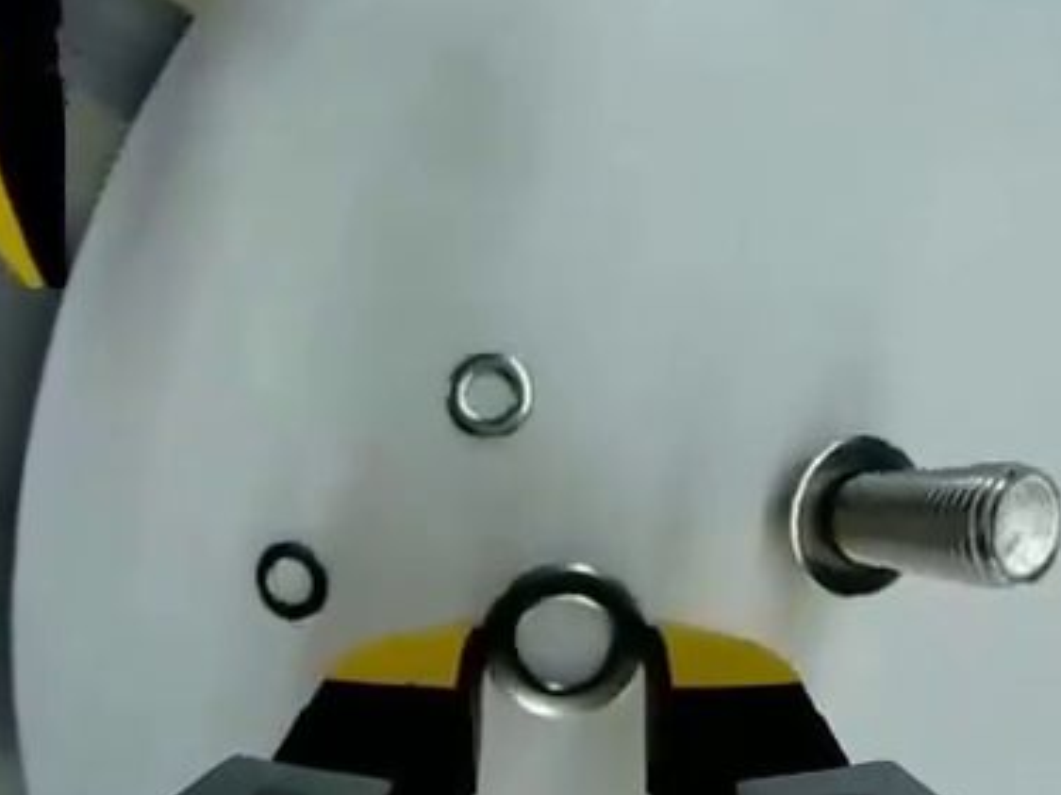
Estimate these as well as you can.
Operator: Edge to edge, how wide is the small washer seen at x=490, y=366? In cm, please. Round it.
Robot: 2 cm
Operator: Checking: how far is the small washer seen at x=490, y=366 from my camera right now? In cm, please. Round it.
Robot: 14 cm
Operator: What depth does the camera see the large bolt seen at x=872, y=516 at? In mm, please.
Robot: 98 mm
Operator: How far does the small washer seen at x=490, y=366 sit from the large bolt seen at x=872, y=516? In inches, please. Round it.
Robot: 3 in
